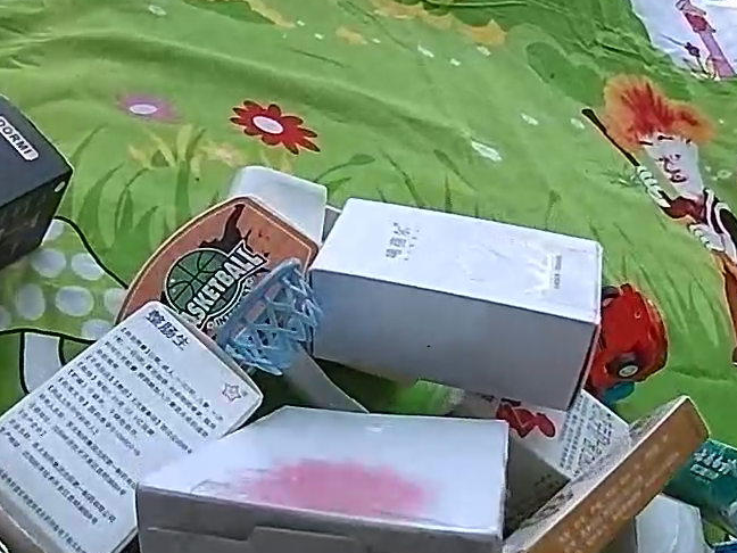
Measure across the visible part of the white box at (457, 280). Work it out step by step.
Physical size ≈ 5.1 cm
Edge pixels: (434, 382), (472, 219)
Size in pixels = √((472 - 434)² + (382 - 219)²) = 167 px
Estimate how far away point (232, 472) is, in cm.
13.0
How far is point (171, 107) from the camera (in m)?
0.281
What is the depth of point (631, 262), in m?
0.365
